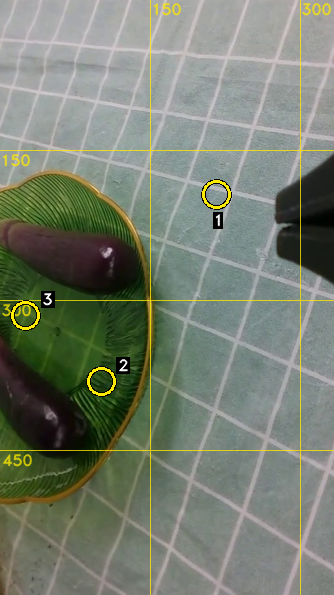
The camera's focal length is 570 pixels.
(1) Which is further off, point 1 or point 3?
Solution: point 3
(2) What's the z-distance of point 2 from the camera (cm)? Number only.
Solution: 44.2
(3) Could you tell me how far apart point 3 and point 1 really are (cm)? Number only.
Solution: 20.4
